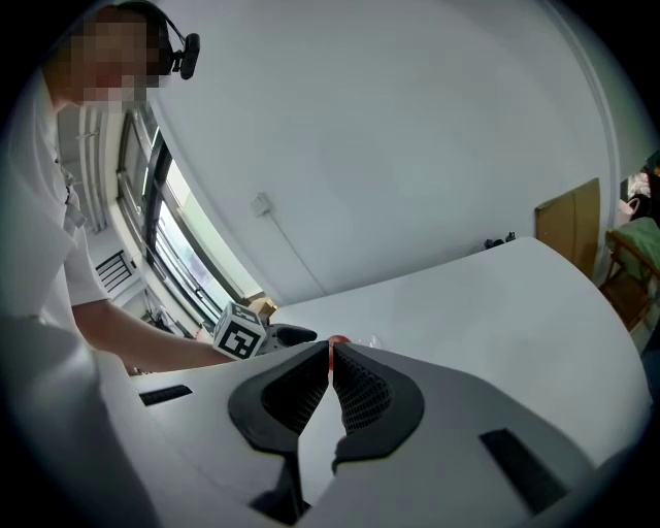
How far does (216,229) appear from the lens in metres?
0.751

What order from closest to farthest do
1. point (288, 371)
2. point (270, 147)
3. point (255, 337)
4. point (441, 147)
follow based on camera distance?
point (288, 371) → point (255, 337) → point (441, 147) → point (270, 147)

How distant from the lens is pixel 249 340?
0.218m

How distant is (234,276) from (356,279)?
134.9 centimetres

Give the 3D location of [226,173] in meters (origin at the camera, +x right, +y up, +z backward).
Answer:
(-0.491, 0.428, -0.590)

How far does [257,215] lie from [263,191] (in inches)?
4.32

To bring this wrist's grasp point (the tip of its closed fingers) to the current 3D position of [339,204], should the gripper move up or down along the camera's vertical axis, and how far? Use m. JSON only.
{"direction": "up", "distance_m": 0.276}

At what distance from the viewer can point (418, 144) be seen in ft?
1.264

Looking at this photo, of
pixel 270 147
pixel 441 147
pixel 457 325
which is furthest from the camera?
pixel 270 147

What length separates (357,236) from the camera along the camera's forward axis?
0.601 meters

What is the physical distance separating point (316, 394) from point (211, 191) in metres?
0.957

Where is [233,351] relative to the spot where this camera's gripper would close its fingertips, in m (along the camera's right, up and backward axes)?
(-0.151, -0.086, -0.104)

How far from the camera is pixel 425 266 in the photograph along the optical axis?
1.910 ft

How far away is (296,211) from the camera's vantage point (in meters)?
0.612

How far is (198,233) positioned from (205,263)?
32.2 cm

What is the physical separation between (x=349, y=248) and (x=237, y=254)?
0.626 m

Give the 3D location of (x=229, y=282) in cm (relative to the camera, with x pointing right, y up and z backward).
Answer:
(-109.3, -18.2, -150.0)

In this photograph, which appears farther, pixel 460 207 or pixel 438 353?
pixel 460 207

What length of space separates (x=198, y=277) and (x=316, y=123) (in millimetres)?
2220

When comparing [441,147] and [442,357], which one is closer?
[442,357]

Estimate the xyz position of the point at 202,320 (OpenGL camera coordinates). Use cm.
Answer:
(-256.3, -109.9, -250.1)

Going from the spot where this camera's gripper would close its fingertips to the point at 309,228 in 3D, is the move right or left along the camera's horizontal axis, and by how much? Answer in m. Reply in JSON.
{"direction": "left", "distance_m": 0.082}

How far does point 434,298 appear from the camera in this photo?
0.354 metres

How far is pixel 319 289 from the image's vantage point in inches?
31.15

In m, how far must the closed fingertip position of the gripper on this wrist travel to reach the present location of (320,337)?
0.415

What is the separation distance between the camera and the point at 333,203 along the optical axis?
559mm

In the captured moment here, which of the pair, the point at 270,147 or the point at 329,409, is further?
the point at 270,147
